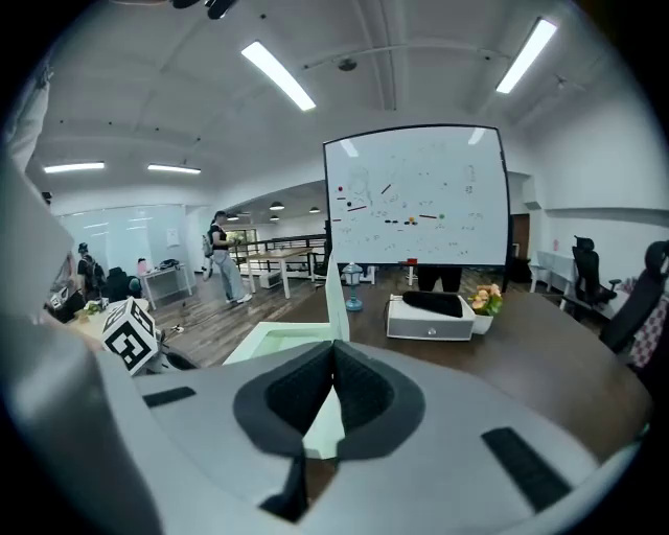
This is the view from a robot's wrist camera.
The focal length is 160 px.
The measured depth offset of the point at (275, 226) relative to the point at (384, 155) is 4.29 m.
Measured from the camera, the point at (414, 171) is 0.81 m away.
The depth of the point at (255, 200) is 3.77 m.
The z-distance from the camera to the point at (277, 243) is 4.24 m.
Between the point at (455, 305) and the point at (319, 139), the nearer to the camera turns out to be the point at (455, 305).
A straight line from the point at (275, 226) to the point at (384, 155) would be 4.91 m long.
